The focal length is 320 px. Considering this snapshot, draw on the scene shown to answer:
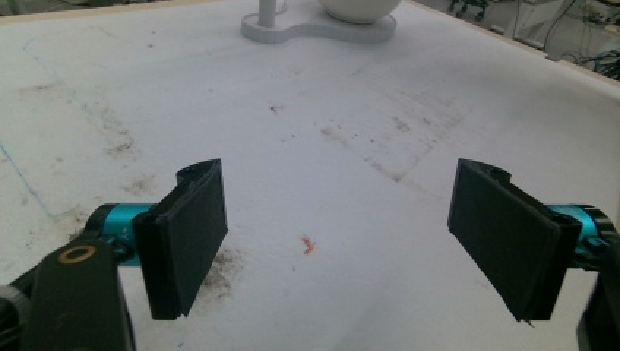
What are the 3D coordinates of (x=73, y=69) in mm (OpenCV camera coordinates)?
(-198, -89, 263)

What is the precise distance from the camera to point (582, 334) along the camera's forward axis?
69 mm

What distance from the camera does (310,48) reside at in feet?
1.25

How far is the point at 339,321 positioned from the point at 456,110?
267 mm

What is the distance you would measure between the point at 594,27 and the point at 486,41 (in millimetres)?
4630

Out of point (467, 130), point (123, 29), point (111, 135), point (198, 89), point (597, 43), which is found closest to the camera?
point (111, 135)

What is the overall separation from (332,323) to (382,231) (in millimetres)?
67

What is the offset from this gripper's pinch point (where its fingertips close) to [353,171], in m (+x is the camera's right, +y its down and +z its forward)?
(0.022, -0.010, 0.119)

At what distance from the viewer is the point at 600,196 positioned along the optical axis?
26.6cm

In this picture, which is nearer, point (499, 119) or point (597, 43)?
point (499, 119)

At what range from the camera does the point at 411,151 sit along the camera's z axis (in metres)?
0.26

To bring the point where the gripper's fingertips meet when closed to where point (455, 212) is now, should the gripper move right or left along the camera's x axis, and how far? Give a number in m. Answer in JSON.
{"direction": "right", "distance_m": 0.041}

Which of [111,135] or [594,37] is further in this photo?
[594,37]

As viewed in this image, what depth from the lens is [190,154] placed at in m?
0.22

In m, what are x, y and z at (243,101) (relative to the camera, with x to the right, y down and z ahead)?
(-0.057, -0.064, 0.273)

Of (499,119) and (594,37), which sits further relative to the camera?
(594,37)

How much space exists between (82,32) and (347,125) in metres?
0.28

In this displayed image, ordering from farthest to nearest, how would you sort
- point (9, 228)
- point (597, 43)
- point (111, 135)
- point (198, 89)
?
point (597, 43), point (198, 89), point (111, 135), point (9, 228)

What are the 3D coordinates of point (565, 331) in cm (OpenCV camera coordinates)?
(13.7, 8.4, 17.0)

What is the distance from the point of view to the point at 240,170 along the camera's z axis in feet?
0.70

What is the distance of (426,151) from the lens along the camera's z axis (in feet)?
0.88

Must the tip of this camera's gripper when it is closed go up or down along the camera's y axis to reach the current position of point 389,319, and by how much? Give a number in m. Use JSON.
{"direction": "down", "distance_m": 0.064}

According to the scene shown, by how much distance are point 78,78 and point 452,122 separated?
1.100ft

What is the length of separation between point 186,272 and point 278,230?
0.11 meters

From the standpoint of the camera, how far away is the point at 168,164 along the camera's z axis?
0.21 m

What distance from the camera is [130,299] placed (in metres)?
0.14

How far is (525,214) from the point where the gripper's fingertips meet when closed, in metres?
0.06
